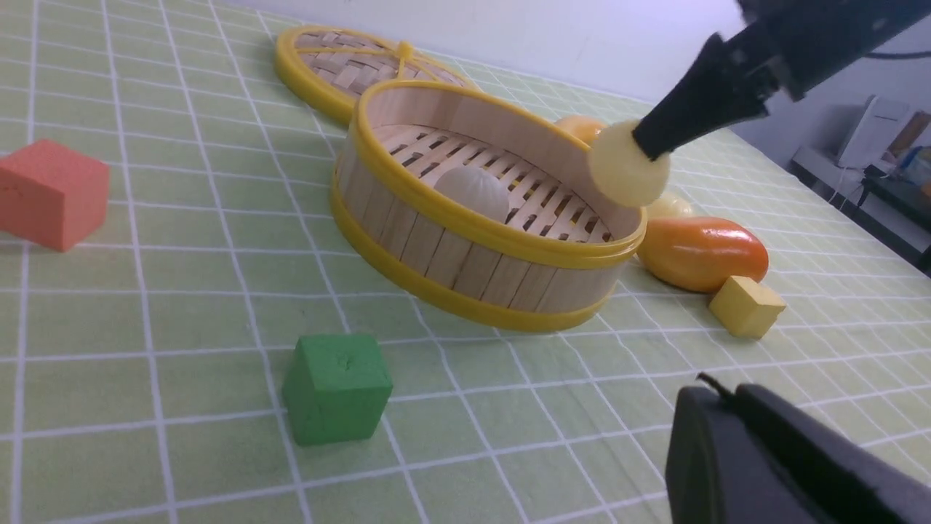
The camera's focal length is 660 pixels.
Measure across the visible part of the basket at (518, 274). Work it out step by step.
Physical size: about 19.3 cm
Edge pixels: (345, 143), (618, 273)
Size in the image = sqrt((618 - 345)^2 + (273 - 143)^2) = 302 px
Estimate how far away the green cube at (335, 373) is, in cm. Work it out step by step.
Physical size: about 4.7 cm
Edge pixels: (331, 334), (343, 441)
Size in the image = sqrt((343 - 331)^2 + (441 - 334)^2) = 108 px
Depth = focal length * physical size / size in the image = 660 * 4.7 / 108 = 28.7 cm
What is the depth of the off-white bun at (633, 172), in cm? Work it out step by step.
Physical size: about 6.0 cm
Edge pixels: (599, 134), (657, 198)
Size in the image = sqrt((657 - 599)^2 + (198 - 134)^2) = 86 px
Depth = focal length * physical size / size in the image = 660 * 6.0 / 86 = 46.0 cm
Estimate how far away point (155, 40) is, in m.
0.536
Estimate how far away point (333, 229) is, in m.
0.420
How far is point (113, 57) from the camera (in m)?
0.486
